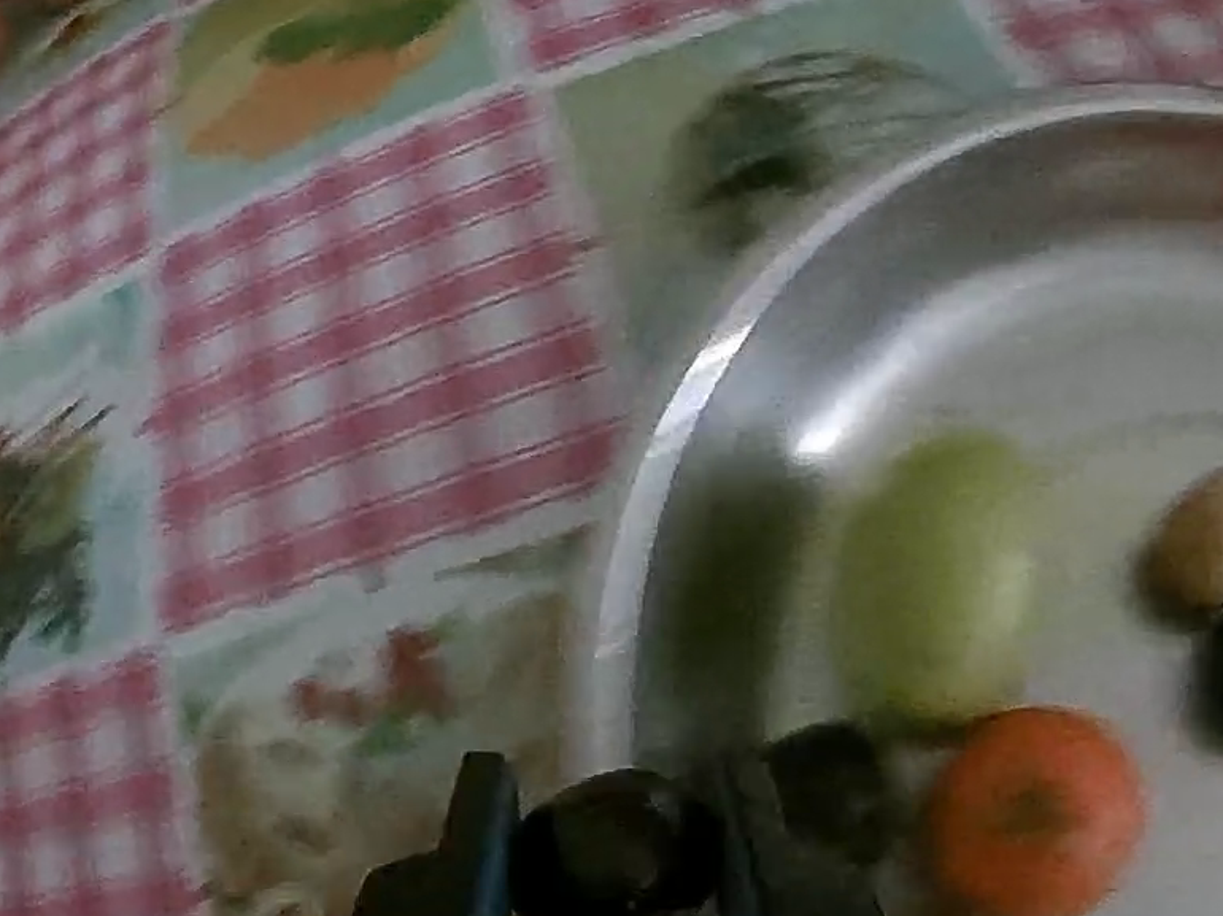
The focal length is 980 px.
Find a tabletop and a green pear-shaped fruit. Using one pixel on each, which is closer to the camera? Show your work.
Tabletop: at (354, 332), depth ≈ 23.4 cm
Green pear-shaped fruit: at (934, 578), depth ≈ 14.5 cm
Compare the depths: 14.5 < 23.4
Answer: green pear-shaped fruit
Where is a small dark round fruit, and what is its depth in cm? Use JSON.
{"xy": [609, 859], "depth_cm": 10.6}
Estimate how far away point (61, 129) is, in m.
0.31
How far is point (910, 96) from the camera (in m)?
0.21
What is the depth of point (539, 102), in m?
0.24
